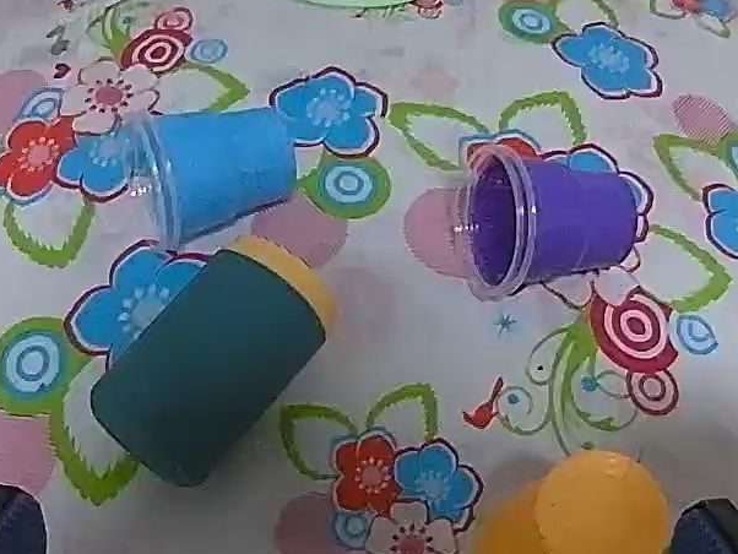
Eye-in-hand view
[request] To slide the orange cup at column 574, row 544 horizontally in the image until it touches the blue cup at column 212, row 185, which way does the orange cup at column 574, row 544 move, right or left? Format: JSON
[reply] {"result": "left"}
[request] Pulling a blind down over this picture from the top, which disappears first: the orange cup at column 574, row 544 or the blue cup at column 212, row 185? Format: JSON
[reply] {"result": "the blue cup"}
[request] If a tool sweeps the purple cup at column 549, row 216 rightward in the camera image, does the purple cup at column 549, row 216 get closer to the blue cup at column 212, row 185? Format: JSON
[reply] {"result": "no"}
[request] Is less or more of the purple cup at column 549, row 216 found on the photo's left half than on its right half? Format: JSON
[reply] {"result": "less"}
